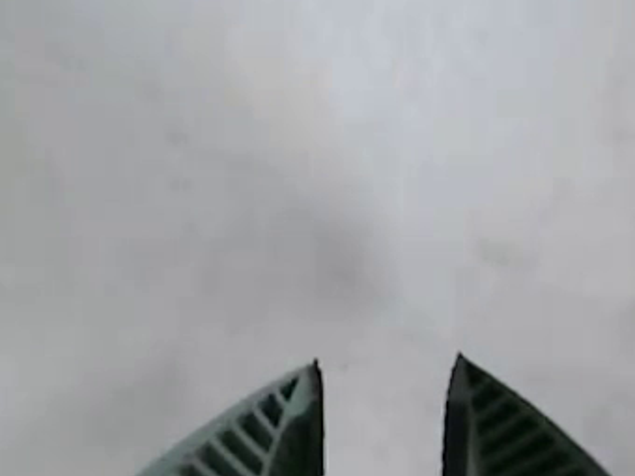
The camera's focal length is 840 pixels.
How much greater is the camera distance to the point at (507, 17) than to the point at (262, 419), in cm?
4.5 cm
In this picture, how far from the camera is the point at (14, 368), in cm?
16.1 cm
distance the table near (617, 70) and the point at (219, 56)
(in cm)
7.6 cm
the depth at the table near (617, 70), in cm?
15.8 cm
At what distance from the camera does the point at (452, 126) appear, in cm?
15.9 cm
